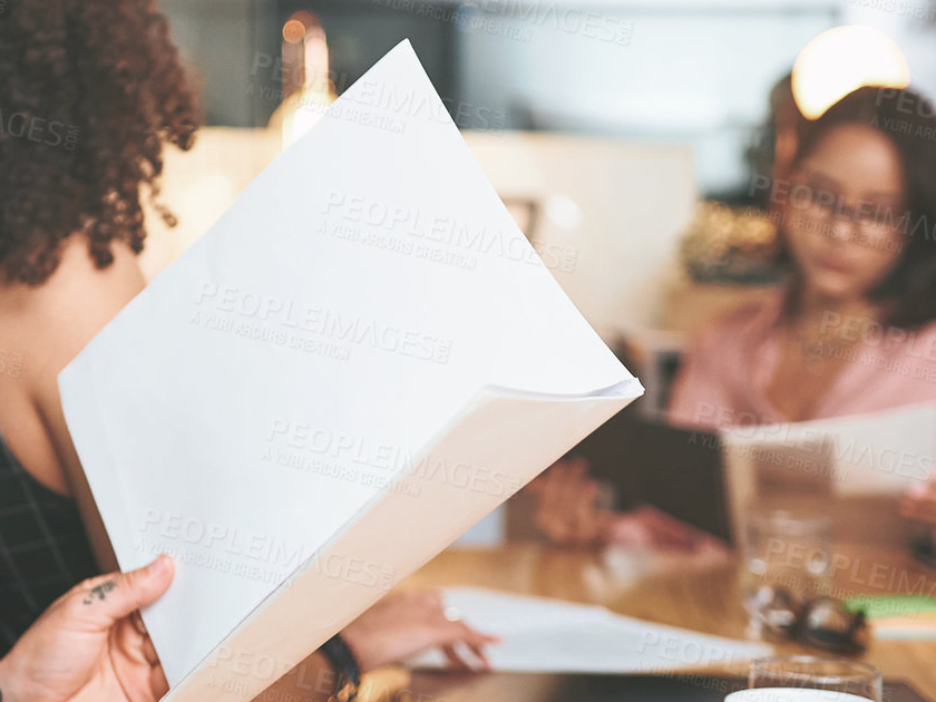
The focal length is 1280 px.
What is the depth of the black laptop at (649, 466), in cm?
193.3
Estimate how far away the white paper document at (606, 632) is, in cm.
124.7
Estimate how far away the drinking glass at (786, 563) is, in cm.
148.4
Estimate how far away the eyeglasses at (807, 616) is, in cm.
129.0
